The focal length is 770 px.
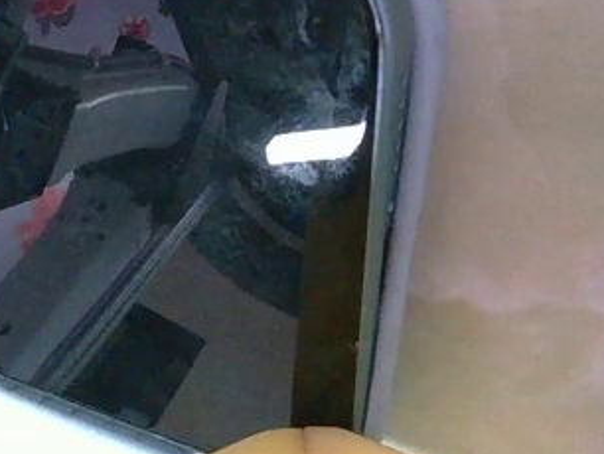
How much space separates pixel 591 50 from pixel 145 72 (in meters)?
0.05

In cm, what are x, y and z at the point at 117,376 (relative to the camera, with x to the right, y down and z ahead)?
(-2.5, 2.0, 10.7)

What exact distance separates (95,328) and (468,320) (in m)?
0.05

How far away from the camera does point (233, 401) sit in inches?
3.95

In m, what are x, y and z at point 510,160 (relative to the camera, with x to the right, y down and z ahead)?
(0.023, -0.007, 0.083)

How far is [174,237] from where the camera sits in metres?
0.10

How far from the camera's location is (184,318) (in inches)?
3.88

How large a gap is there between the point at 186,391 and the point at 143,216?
0.080 ft

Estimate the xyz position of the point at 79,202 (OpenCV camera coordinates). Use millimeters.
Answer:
(-28, -3, 98)

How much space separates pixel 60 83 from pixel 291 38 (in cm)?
3.1

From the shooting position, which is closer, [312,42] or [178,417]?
[312,42]

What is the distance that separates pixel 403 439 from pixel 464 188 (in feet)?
0.12

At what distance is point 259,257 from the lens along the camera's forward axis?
91 millimetres

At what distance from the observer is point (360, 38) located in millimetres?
77

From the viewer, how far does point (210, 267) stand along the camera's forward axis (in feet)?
0.31

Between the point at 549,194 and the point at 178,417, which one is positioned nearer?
the point at 549,194

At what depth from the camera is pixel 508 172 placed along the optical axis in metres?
0.08

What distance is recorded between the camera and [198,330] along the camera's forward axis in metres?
0.10

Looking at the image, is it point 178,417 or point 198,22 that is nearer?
point 198,22

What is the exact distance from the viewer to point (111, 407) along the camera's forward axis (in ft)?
0.36
